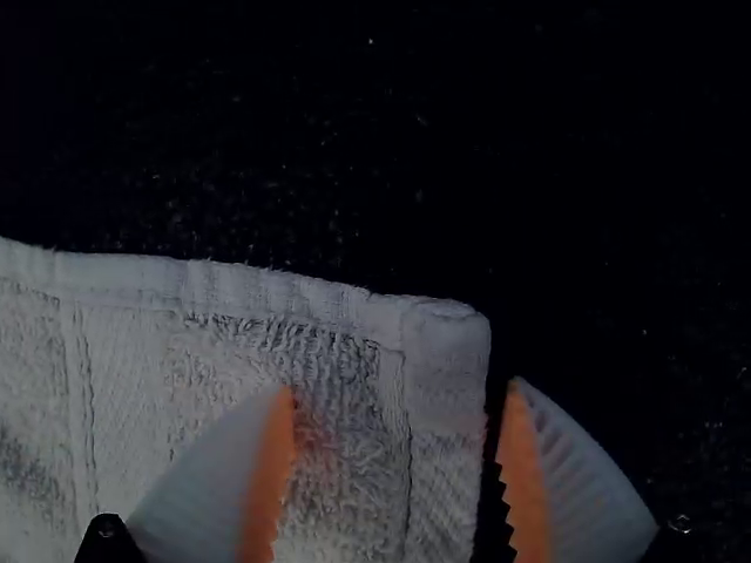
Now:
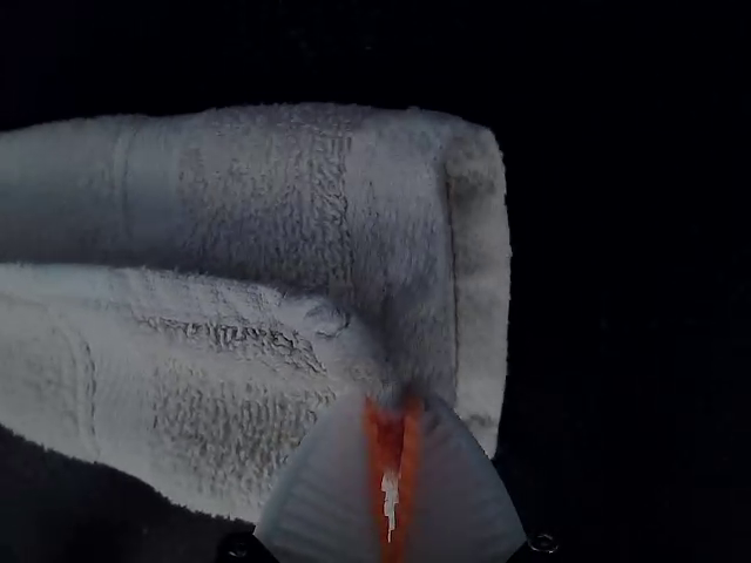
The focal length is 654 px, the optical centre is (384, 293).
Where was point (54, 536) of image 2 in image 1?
out of view
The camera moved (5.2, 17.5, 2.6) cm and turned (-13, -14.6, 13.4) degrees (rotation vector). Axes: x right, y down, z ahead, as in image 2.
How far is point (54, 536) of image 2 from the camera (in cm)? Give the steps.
Match in image 1: out of view, so can't triangulate
Estimated depth ~ 25.4 cm
